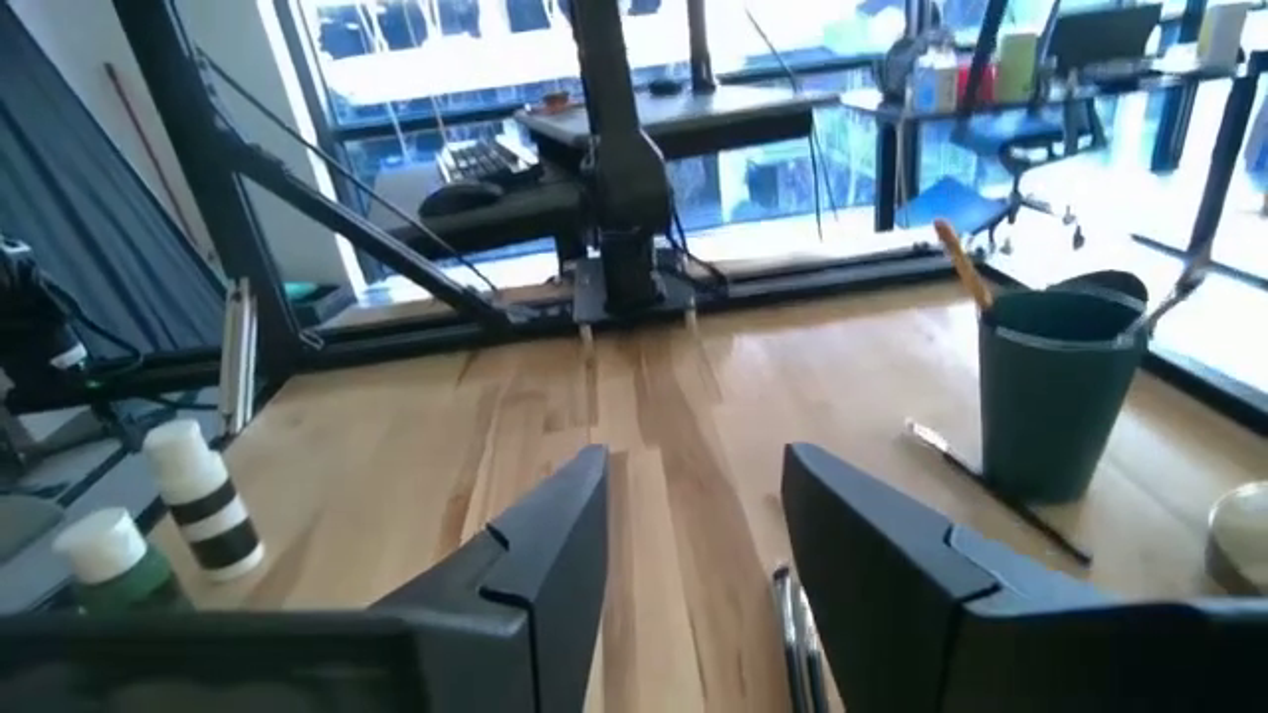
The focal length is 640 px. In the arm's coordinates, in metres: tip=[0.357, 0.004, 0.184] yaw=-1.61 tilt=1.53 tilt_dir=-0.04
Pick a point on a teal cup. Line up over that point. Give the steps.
Teal cup: pixel (1058, 405)
Spot straight below the gripper: below the image
Error right in the image ≈ 0.188 m
Error up in the image ≈ 0.202 m
Image right, in the arm's axes = (cos(yaw), sin(yaw)) = (cos(-1.61), sin(-1.61)) = (-0.039, -0.999)
Image up, in the arm's axes = (-sin(yaw), cos(yaw)) = (0.999, -0.039)
Move = error right × image right + error up × image up = 0.188 × (-0.039, -0.999) + 0.202 × (0.999, -0.039) = (0.194, -0.196) m
Target = tip + move = (0.357, 0.004) + (0.194, -0.196) = (0.551, -0.192) m
Distance to move = √(0.194² + (-0.196)²) = 0.276 m
Already lined up (within 0.02 m)? 0.276 ≥ 0.02, so no
